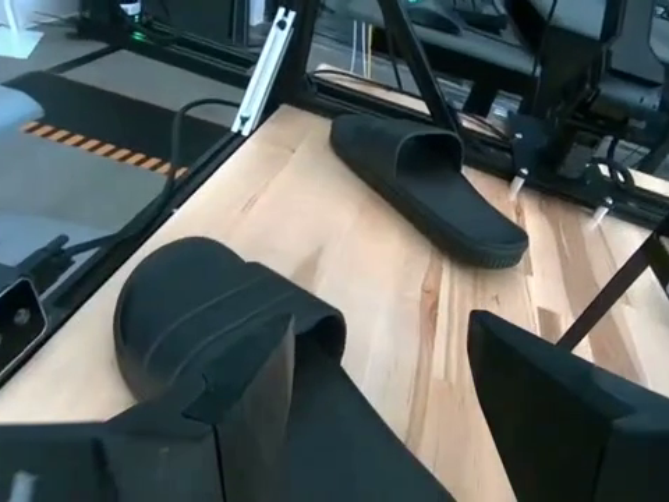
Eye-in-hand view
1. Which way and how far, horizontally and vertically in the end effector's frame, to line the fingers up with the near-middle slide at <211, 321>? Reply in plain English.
The alignment correction needed for the near-middle slide at <211, 321> in gripper coordinates is 79 mm to the left and 58 mm down.
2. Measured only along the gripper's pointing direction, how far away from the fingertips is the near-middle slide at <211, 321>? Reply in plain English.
The near-middle slide at <211, 321> lies ahead of the gripper tips, along the gripper axis, by 106 mm.
